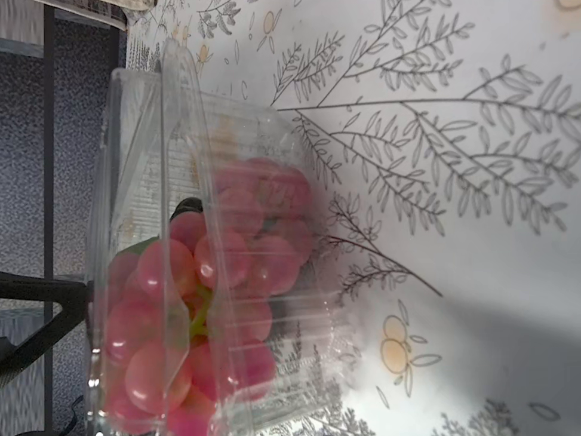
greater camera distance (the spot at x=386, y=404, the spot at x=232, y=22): the spot at x=232, y=22
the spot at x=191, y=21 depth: 28.5 centimeters
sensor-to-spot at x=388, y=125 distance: 13.3 centimeters
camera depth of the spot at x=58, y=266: 57.1 centimeters
